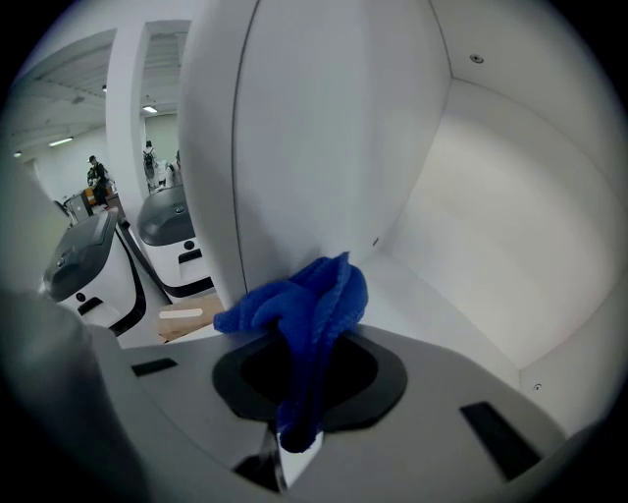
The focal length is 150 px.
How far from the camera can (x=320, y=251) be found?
12.1 cm

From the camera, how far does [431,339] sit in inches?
5.79

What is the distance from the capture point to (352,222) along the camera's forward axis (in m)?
0.13

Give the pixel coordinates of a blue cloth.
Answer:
(309, 310)

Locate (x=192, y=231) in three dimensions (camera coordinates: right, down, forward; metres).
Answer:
(-0.585, -0.080, 0.594)

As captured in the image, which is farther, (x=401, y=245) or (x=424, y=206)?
(x=401, y=245)

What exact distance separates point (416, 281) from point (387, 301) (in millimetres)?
82

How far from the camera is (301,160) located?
6.4 centimetres

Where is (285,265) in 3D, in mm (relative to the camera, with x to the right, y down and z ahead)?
(-22, 13, 107)

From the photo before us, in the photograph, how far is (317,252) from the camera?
0.392 feet

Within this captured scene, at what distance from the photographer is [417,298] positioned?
0.19 metres

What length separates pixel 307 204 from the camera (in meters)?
0.08

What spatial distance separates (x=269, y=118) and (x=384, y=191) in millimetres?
126

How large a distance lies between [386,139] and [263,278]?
0.14 metres

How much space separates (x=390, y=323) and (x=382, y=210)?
0.14 meters

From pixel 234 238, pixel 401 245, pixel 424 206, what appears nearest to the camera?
pixel 234 238

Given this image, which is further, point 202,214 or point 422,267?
point 422,267

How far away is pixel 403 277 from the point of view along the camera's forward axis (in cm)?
21.8
